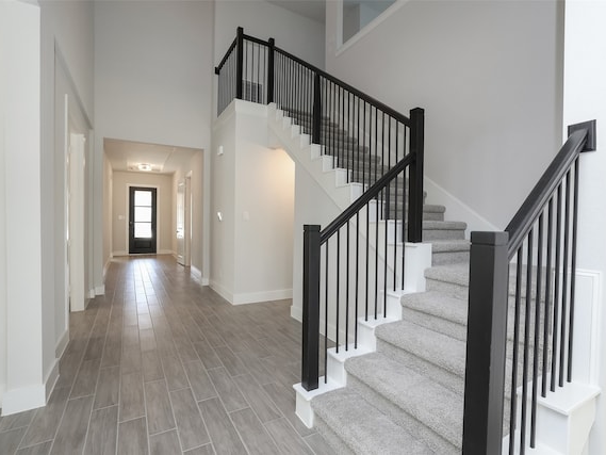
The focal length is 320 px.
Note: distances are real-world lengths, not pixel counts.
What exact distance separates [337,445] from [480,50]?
3.64m

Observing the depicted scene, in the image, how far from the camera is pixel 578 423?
4.14ft

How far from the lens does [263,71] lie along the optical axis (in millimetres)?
5642

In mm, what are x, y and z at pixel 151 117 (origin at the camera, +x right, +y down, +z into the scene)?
(-2505, -1819, 5421)

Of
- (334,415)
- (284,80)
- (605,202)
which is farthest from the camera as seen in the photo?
(284,80)

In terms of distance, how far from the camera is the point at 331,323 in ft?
11.1

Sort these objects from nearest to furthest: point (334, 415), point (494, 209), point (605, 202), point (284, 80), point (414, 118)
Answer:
point (605, 202), point (334, 415), point (414, 118), point (494, 209), point (284, 80)

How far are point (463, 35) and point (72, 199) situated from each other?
4.92 m

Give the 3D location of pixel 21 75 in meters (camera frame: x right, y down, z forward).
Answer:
(-1.74, -0.94, 2.04)

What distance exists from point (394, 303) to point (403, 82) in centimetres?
303

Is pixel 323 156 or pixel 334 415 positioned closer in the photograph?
pixel 334 415

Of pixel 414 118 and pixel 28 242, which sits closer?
pixel 28 242

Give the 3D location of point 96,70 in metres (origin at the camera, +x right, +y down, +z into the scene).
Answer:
(-3.18, -2.41, 5.05)

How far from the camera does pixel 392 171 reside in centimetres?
243

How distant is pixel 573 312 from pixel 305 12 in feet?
22.8

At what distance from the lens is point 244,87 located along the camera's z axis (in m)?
5.67

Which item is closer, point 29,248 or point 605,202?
point 605,202

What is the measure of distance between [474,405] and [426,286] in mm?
1446

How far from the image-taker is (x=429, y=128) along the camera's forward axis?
3.74 m

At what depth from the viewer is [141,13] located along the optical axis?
5390mm

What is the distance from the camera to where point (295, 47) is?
6.49 m

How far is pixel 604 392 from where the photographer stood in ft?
4.39

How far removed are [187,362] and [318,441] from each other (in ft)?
4.65
